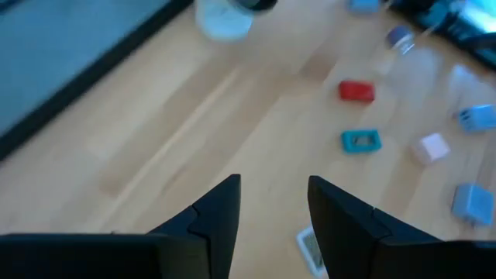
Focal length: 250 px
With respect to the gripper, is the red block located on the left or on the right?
right
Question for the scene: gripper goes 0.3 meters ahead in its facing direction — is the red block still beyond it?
yes
